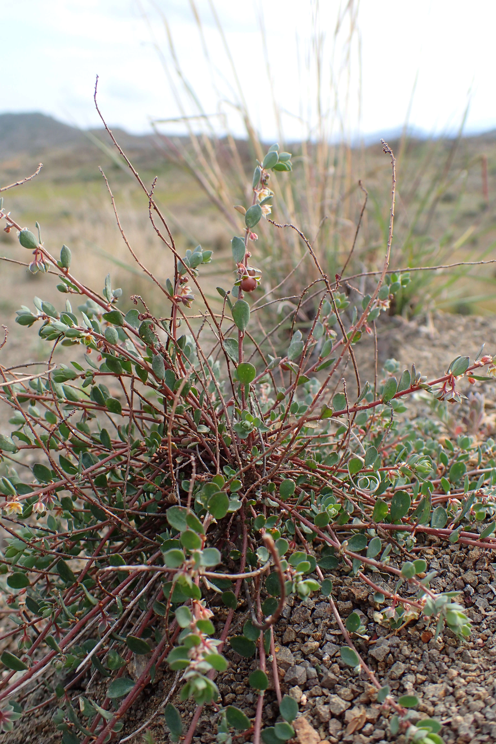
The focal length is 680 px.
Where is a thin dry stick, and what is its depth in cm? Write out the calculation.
Pixel: (357, 229)
Opposite edges: (340, 279), (366, 189)
Apparent size = sqrt((366 - 340)^2 + (279 - 189)^2) = 94 px
Physical size ≈ 4.5 cm
Depth = focal length * physical size / apparent size = 680 * 4.5 / 94 = 32.6 cm
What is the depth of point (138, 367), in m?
0.338
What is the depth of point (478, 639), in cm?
31.6
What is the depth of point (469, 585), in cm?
34.3
